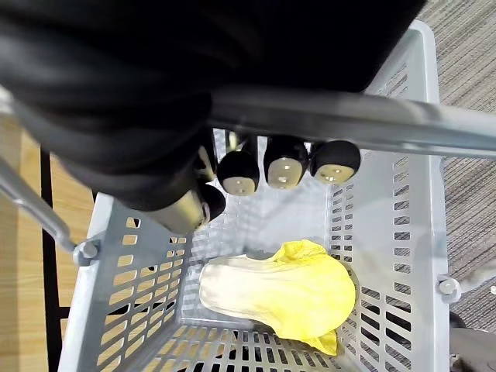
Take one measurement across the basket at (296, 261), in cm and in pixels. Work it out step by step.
Actual span ≈ 23.5 cm
Edges: (94, 261), (446, 261)
Apparent span = 446 - 94 = 352 px
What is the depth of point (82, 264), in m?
0.150
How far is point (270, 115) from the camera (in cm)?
6.7
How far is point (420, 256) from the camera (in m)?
0.168
